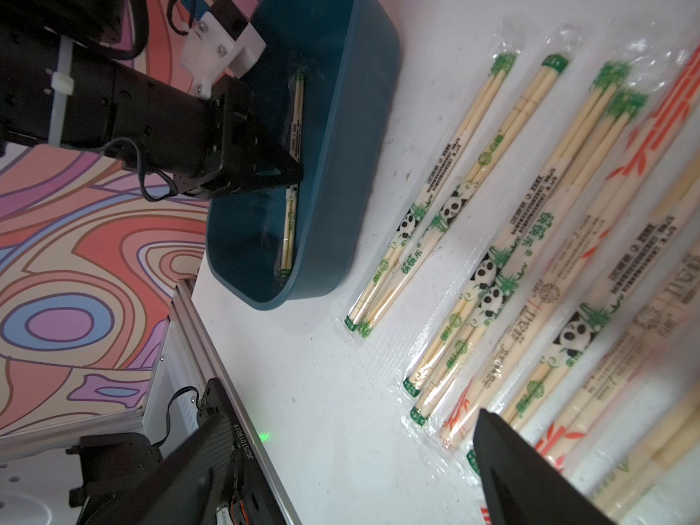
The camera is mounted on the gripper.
Q: Question for the scene: gripper goes 10 cm ahead in its facing direction — is the dark teal storage box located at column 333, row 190 still beyond it?
A: yes
Q: Up-down offset from the TCP line to the dark teal storage box, per the wrist camera in cm? Number only. Positive means down.
A: -3.7
Q: lateral delta fingertips to the dark teal storage box
I need it in cm. Number only. Count right as positive.
A: -1.9
